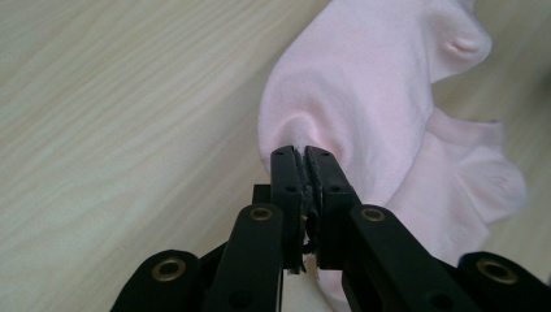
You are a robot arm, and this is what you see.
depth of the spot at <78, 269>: 16 centimeters.
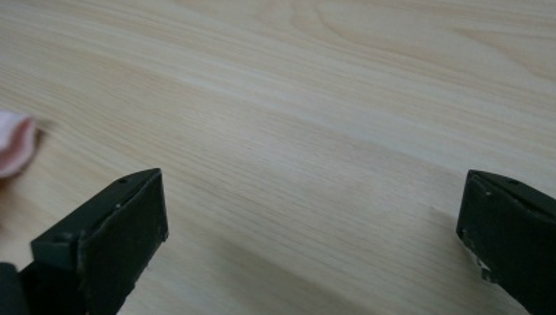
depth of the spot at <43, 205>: 14 centimeters.
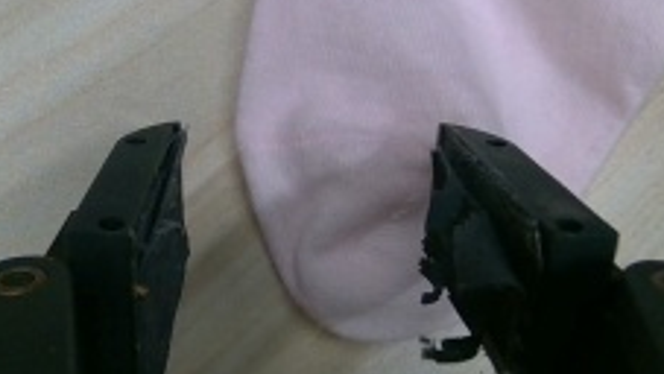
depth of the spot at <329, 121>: 13 centimeters.
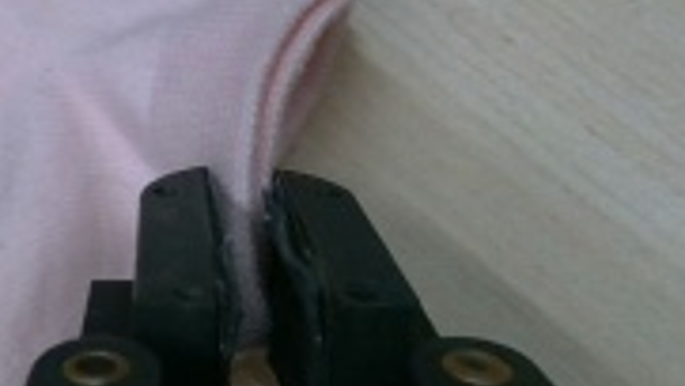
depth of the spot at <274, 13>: 10 centimeters.
